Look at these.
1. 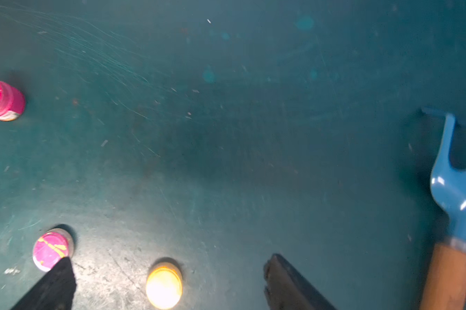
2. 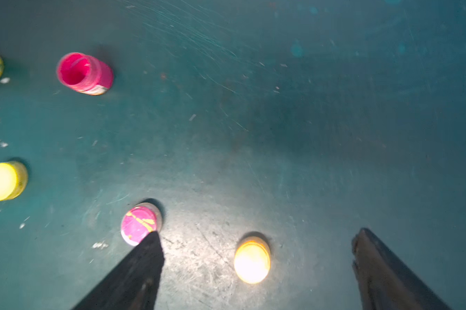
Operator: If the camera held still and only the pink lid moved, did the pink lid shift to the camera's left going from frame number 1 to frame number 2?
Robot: no
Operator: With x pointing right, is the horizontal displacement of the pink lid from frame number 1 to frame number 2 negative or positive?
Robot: positive
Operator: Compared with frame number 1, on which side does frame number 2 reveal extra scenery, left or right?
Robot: left
